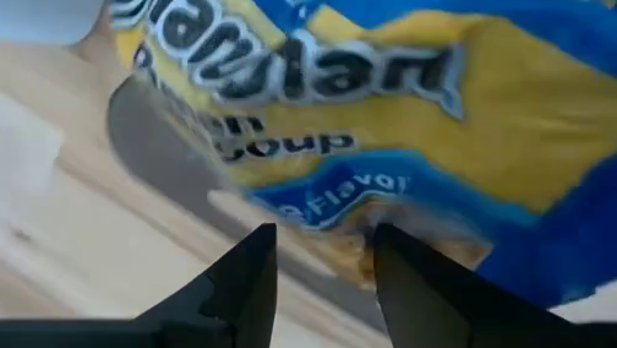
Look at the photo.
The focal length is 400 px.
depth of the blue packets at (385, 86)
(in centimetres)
7.1 centimeters

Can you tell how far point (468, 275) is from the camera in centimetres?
7.5 centimeters

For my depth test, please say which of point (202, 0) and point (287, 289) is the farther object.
point (287, 289)

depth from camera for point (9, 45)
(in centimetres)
22.5 centimeters

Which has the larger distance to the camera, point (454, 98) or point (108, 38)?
point (108, 38)

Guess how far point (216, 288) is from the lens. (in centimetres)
6.8 centimeters

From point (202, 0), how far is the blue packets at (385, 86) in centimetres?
3.9 centimeters

